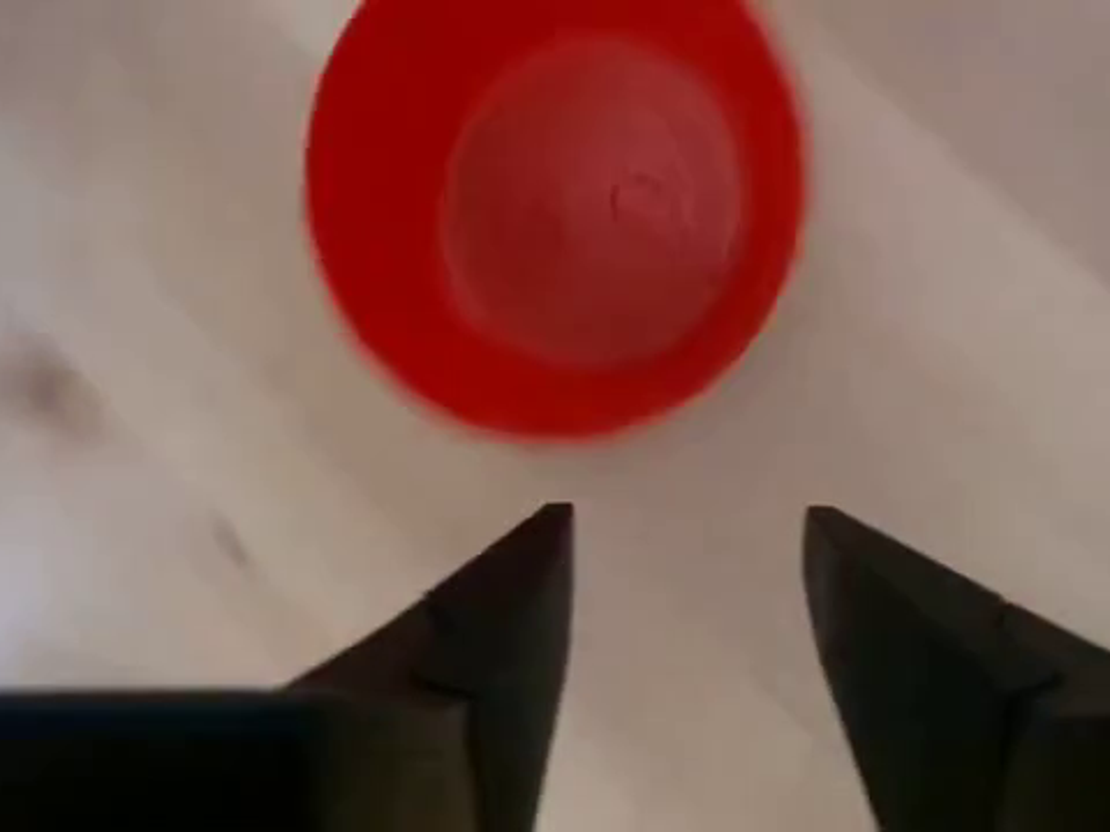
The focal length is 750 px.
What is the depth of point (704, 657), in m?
0.220
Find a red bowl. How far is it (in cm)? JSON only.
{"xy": [553, 158], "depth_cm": 21.0}
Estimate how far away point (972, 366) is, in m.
0.194
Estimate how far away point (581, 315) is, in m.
0.215
